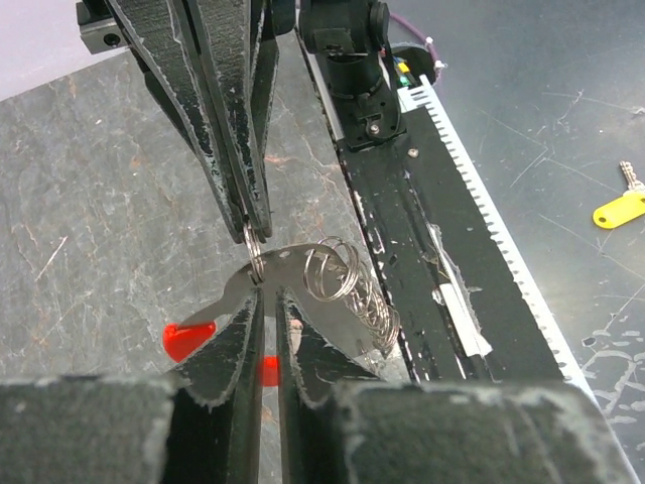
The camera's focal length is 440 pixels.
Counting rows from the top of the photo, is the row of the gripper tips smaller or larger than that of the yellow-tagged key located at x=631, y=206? larger
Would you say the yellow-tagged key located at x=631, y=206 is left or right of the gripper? right
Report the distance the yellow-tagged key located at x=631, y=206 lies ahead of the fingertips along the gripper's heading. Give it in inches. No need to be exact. ~8 in
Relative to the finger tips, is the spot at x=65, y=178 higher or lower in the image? higher
